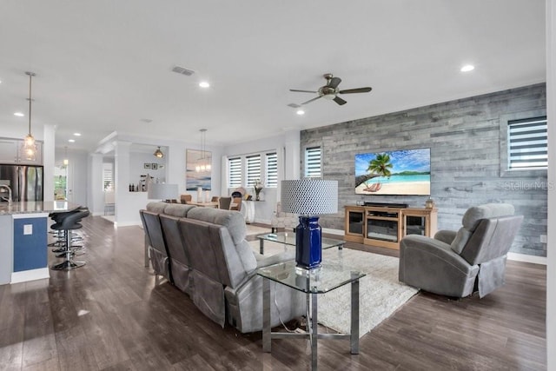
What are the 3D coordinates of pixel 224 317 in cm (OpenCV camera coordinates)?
(-44, 108, 230)

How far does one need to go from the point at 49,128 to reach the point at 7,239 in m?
4.85

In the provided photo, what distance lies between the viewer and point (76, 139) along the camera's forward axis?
893cm

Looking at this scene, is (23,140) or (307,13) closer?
(307,13)

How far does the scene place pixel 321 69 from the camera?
12.7 feet

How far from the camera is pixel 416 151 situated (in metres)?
5.50

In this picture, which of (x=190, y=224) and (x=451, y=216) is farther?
(x=451, y=216)

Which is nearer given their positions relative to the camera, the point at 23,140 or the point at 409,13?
the point at 409,13

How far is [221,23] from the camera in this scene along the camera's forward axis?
112 inches

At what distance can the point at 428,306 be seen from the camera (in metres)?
2.80

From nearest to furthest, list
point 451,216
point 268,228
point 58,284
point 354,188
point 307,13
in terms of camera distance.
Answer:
point 307,13 → point 58,284 → point 451,216 → point 354,188 → point 268,228

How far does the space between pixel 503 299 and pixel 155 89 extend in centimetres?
547

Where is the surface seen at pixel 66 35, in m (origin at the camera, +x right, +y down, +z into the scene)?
(-2.26, -1.60, 3.00)

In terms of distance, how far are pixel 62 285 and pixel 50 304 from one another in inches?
23.9

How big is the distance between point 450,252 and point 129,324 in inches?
124

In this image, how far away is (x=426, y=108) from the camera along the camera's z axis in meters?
5.38

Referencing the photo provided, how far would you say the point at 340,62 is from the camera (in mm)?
3678

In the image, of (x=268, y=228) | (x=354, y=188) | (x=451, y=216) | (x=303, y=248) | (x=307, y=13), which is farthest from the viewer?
(x=268, y=228)

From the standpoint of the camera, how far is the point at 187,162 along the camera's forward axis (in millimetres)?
9414

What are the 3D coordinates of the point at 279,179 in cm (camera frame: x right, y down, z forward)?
(4, -18, 816)

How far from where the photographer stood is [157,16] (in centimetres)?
271

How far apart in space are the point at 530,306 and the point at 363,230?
3.10m

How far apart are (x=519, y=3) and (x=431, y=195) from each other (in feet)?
11.1
